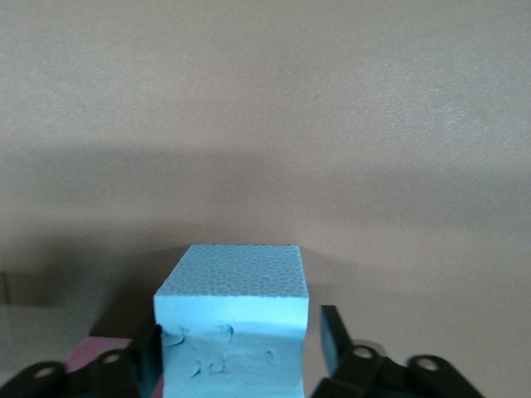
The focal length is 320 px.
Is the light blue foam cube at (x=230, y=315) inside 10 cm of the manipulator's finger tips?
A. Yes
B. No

A

